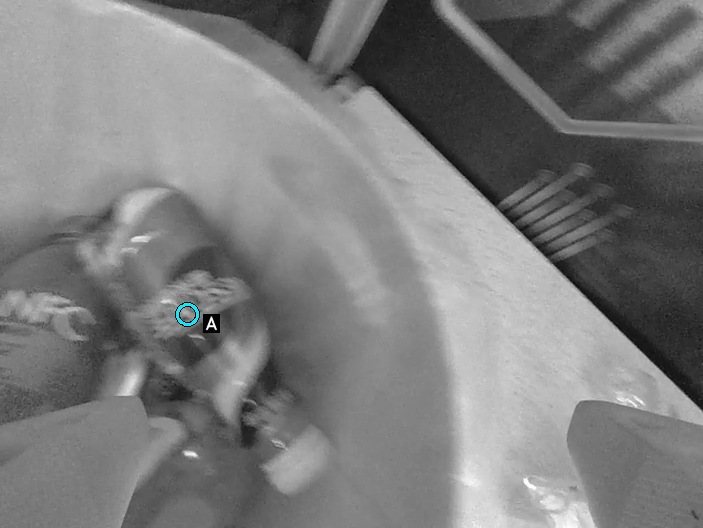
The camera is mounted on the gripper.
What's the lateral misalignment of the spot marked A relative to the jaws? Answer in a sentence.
Measured left/right from the fingertips, the spot marked A sits 8 cm left.
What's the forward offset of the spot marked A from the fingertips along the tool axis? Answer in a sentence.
The forward offset of the spot marked A from the gripper's fingertips along the gripper's pointing direction is 10 cm.
